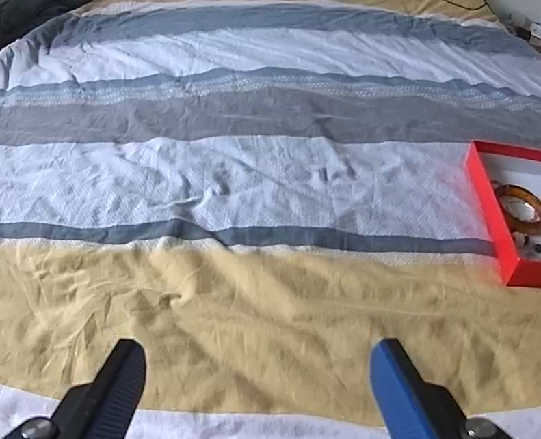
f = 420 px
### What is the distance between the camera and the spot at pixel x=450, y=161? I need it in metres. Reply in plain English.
The range from the camera to the spot at pixel x=450, y=161 is 0.501 metres.

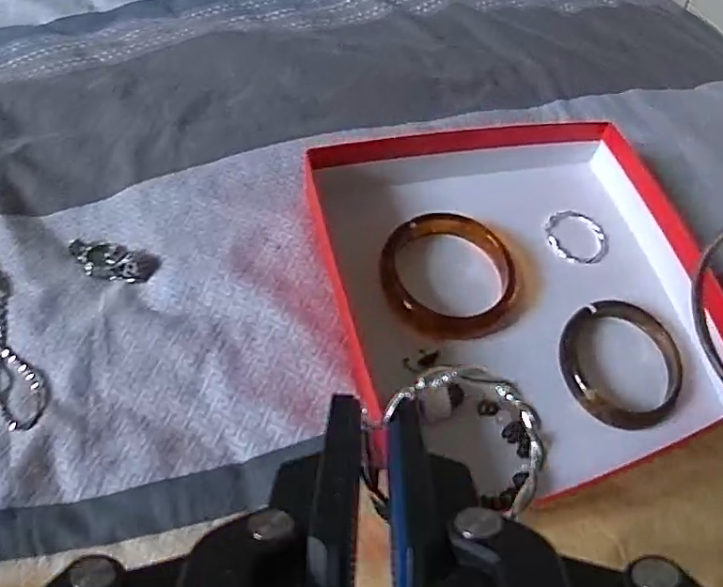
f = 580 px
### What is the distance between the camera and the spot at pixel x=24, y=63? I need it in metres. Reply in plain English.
The range from the camera to the spot at pixel x=24, y=63 is 0.392 metres.

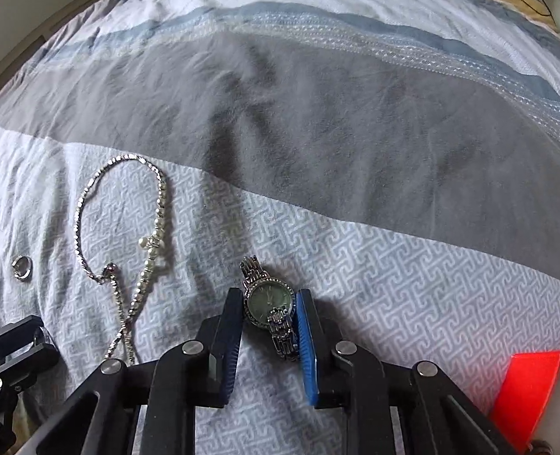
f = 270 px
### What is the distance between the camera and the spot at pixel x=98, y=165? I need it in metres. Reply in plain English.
The range from the camera to the spot at pixel x=98, y=165 is 0.158 metres.

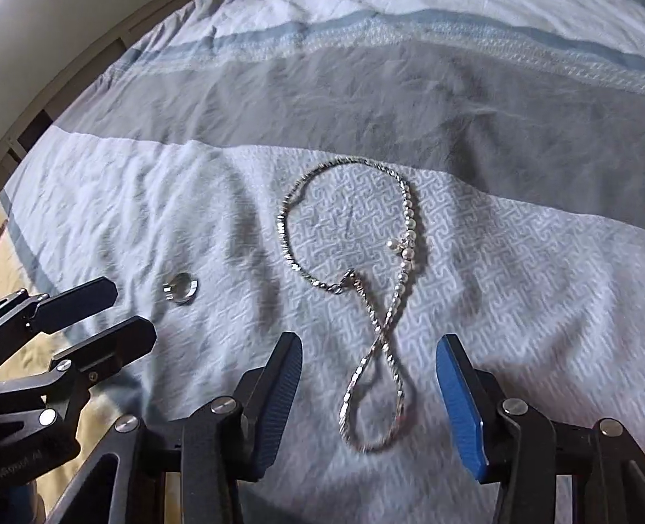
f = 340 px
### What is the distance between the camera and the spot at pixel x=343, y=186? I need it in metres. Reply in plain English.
The range from the camera to the spot at pixel x=343, y=186 is 0.188 metres.

